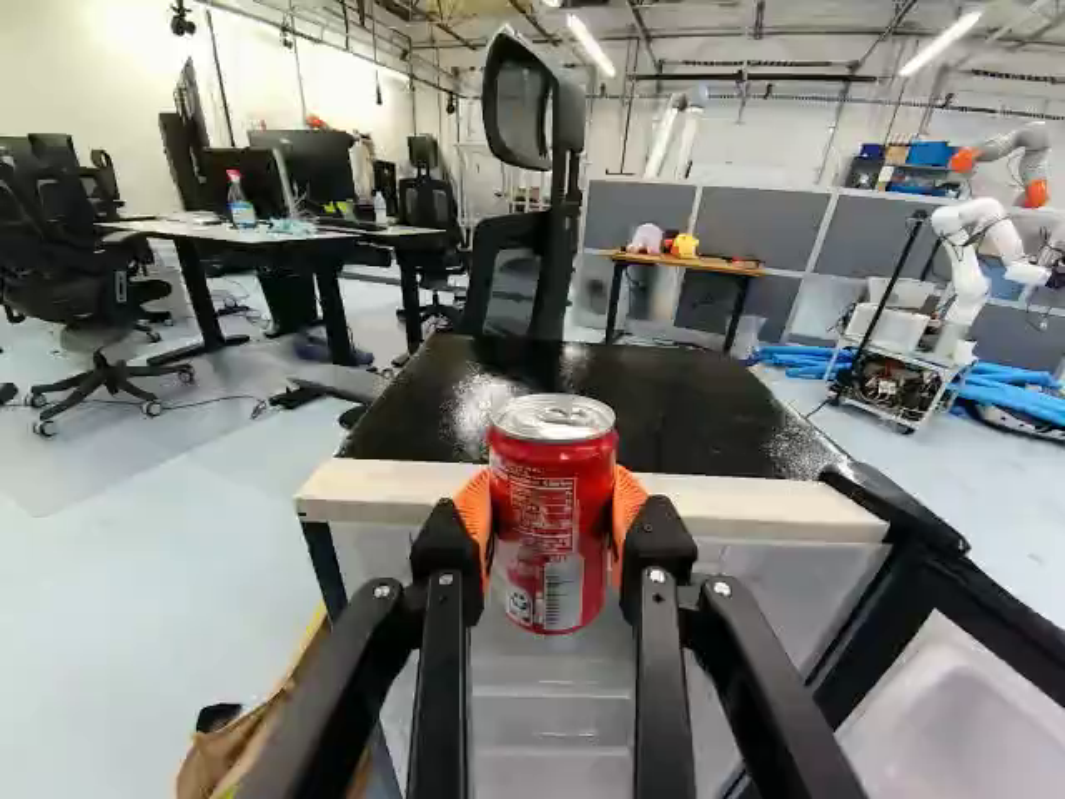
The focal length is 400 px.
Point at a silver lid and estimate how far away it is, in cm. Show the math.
Location: (534, 416)
Opposite edges: (493, 418), (614, 418)
Span in the image = 614 - 493 = 121 px
Real span: about 5.5 cm
Depth = focal length * real span / span in the image = 400 * 5.5 / 121 = 18.2 cm
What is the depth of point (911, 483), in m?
1.810
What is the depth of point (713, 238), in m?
2.876
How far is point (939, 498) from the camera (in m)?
1.724
